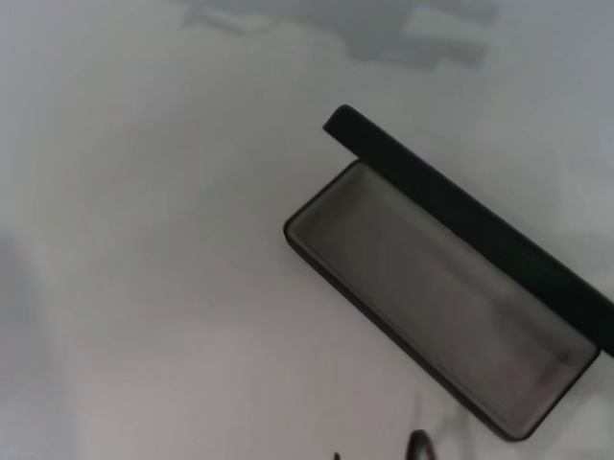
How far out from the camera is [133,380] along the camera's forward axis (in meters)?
0.292

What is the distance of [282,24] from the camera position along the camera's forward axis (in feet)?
1.246

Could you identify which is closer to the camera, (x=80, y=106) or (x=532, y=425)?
(x=532, y=425)

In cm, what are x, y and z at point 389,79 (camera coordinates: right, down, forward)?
(4.7, -9.4, 35.7)

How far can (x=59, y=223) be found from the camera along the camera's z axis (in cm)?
32.9

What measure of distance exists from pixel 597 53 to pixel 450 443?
0.247 metres

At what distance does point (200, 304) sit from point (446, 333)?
127mm

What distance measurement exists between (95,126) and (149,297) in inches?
4.69

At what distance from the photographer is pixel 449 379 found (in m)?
0.282

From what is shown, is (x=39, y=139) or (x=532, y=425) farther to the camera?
(x=39, y=139)

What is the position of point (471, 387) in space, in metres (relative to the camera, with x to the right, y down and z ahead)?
(0.076, 0.075, 0.280)

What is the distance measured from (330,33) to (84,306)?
22.2 cm

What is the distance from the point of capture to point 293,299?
303 mm

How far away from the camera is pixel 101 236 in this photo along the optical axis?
0.325 metres

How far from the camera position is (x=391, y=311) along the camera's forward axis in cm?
29.7

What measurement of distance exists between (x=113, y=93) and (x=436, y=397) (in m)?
0.262

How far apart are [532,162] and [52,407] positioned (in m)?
0.284

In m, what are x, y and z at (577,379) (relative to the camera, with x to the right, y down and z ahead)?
(0.125, 0.070, 0.278)

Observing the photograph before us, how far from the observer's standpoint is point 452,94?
0.349 metres

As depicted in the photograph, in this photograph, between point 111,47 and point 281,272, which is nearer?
point 281,272

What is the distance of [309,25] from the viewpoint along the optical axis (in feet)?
1.240
